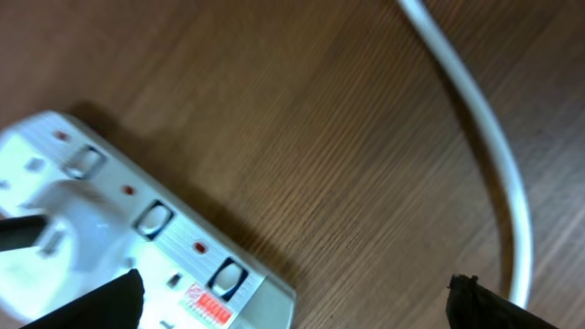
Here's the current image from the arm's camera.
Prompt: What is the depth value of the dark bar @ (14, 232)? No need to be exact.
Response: 14 cm

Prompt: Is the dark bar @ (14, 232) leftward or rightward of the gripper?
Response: left

